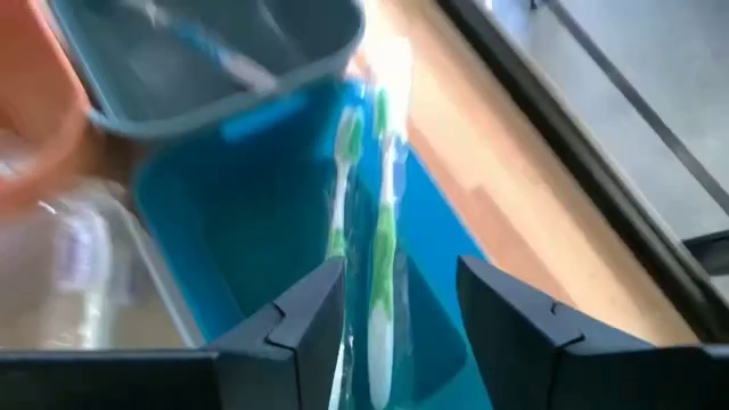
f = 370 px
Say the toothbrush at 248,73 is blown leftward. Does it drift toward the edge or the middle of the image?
The edge.

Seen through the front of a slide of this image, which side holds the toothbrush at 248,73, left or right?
Left.

